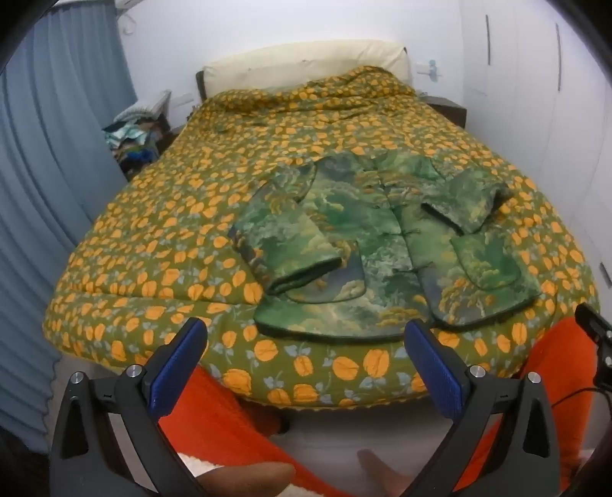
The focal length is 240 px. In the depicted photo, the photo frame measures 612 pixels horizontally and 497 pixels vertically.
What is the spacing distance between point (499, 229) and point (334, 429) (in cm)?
75.8

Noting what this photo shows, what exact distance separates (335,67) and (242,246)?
165.4cm

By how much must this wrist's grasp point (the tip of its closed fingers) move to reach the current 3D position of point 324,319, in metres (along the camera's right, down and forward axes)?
(0.028, 0.063, 0.217)

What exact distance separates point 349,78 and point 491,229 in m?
1.455

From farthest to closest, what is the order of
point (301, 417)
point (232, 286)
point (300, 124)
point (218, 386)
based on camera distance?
point (300, 124)
point (301, 417)
point (232, 286)
point (218, 386)

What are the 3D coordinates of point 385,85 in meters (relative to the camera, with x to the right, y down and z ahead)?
(0.547, -1.159, 1.257)

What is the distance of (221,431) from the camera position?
0.730 feet

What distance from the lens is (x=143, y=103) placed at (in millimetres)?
1435

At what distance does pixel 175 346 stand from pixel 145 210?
87.3cm

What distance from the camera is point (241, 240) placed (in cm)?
48.3

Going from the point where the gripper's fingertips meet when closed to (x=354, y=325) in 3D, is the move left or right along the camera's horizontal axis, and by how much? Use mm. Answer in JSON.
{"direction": "right", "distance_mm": 73}

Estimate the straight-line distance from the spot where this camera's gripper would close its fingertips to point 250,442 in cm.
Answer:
23.5

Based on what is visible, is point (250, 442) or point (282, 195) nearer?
point (250, 442)

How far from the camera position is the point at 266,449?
223mm

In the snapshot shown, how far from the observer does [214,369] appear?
32.4 cm

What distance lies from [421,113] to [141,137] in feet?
7.021

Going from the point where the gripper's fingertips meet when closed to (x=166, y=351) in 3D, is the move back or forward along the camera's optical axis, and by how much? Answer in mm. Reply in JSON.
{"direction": "back", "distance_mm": 52}

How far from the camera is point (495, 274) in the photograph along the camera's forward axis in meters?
0.349

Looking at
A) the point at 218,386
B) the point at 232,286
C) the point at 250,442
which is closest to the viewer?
the point at 250,442

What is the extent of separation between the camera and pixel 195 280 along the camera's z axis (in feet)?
1.563

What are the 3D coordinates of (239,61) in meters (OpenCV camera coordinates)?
(-0.525, -1.526, 1.357)

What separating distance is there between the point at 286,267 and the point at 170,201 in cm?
59.0

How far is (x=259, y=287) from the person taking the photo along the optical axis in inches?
17.46

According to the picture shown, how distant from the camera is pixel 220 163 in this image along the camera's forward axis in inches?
34.90

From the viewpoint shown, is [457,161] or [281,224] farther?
[457,161]

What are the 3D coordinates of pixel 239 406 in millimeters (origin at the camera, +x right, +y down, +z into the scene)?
(-103, 236, 303)

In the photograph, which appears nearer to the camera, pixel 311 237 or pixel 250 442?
pixel 250 442
